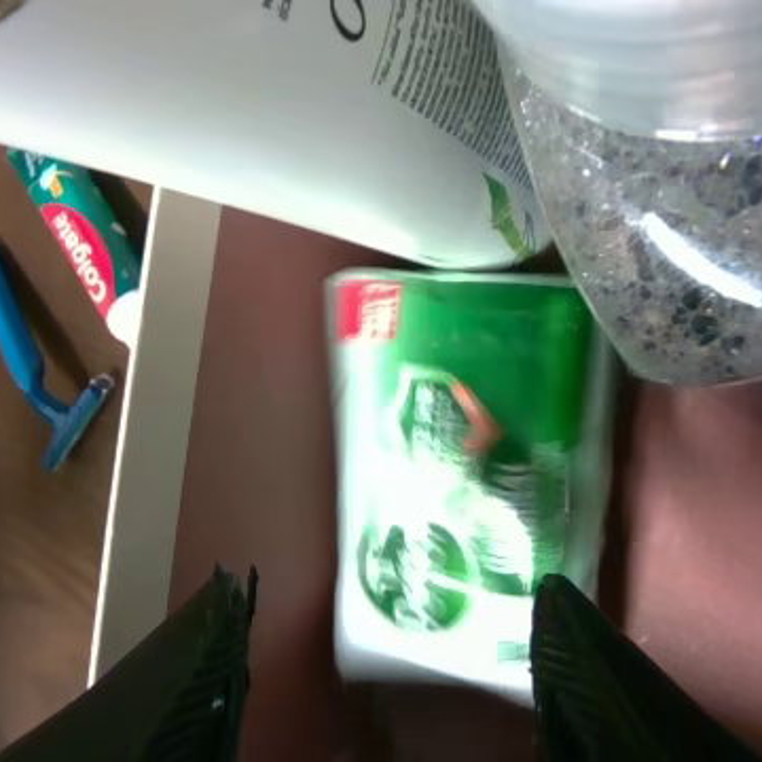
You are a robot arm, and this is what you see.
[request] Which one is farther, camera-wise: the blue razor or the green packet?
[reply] The blue razor
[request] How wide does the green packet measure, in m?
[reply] 0.057 m
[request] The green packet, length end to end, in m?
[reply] 0.081 m
